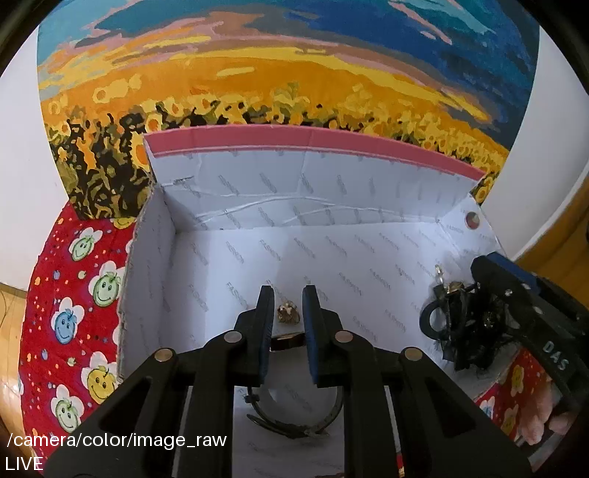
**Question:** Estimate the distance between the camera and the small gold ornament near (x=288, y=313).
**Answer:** It's about 13.7 centimetres away.

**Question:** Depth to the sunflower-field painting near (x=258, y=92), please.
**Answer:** It's 12.3 centimetres away.

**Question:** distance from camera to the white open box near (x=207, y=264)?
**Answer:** Roughly 15.6 centimetres from the viewpoint.

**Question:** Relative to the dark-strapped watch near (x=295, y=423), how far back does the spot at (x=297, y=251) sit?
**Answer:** 7.6 centimetres, approximately.

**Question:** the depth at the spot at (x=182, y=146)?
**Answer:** Approximately 11.1 centimetres.

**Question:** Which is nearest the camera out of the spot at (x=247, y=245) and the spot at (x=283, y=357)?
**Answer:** The spot at (x=283, y=357) is closer to the camera.

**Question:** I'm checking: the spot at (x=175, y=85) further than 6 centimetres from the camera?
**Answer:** yes

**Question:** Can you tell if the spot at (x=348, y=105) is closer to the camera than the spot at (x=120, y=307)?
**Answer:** no

